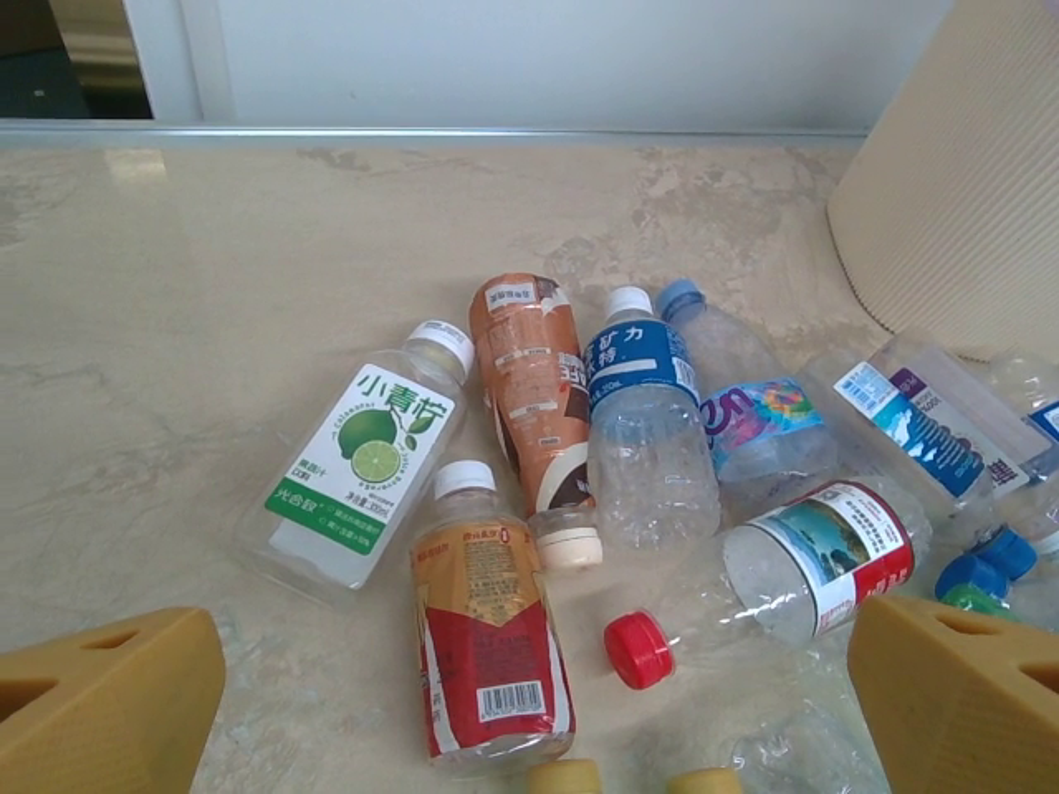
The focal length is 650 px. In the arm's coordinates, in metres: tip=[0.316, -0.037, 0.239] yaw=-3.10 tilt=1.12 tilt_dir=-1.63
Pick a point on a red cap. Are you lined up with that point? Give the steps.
Red cap: at (634, 640)
Where the gripper would land if it went straight down: (416, 791)
Offset right in the image: about 0.089 m
Offset up in the image: about 0.057 m
Image right, in the arm's axes = (cos(yaw), sin(yaw)) = (cos(-3.10), sin(-3.10)) = (-0.999, -0.042)
Image up, in the arm's axes = (-sin(yaw), cos(yaw)) = (0.042, -0.999)
Move = offset right * image right + offset up * image up = 0.089 * (-0.999, -0.042) + 0.057 * (0.042, -0.999) = (-0.087, -0.061) m
Goal = tip + move = (0.316, -0.037) + (-0.087, -0.061) = (0.229, -0.098) m
Distance to move = sqrt((-0.087)^2 + (-0.061)^2) = 0.106 m
Lined up (within 0.02 m)? 0.106 >= 0.02, so no
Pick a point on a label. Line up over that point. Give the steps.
Label: at (343, 488)
Where the gripper would land if it went straight down: (416, 791)
Offset right in the image: about -0.048 m
Offset up in the image: about 0.114 m
Image right, in the arm's axes = (cos(yaw), sin(yaw)) = (cos(-3.10), sin(-3.10)) = (-0.999, -0.042)
Image up, in the arm's axes = (-sin(yaw), cos(yaw)) = (0.042, -0.999)
Move = offset right * image right + offset up * image up = -0.048 * (-0.999, -0.042) + 0.114 * (0.042, -0.999) = (0.053, -0.112) m
Goal = tip + move = (0.316, -0.037) + (0.053, -0.112) = (0.369, -0.149) m
Distance to move = sqrt(0.053^2 + (-0.112)^2) = 0.124 m
Already lined up (within 0.02 m)? 0.124 >= 0.02, so no
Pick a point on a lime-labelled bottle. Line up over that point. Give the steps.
Lime-labelled bottle: at (318, 530)
Where the gripper would land if it went straight down: (416, 791)
Offset right in the image: about -0.055 m
Offset up in the image: about 0.092 m
Image right, in the arm's axes = (cos(yaw), sin(yaw)) = (cos(-3.10), sin(-3.10)) = (-0.999, -0.042)
Image up, in the arm's axes = (-sin(yaw), cos(yaw)) = (0.042, -0.999)
Move = offset right * image right + offset up * image up = -0.055 * (-0.999, -0.042) + 0.092 * (0.042, -0.999) = (0.059, -0.090) m
Goal = tip + move = (0.316, -0.037) + (0.059, -0.090) = (0.375, -0.127) m
Distance to move = sqrt(0.059^2 + (-0.090)^2) = 0.108 m
Already lined up (within 0.02 m)? 0.108 >= 0.02, so no
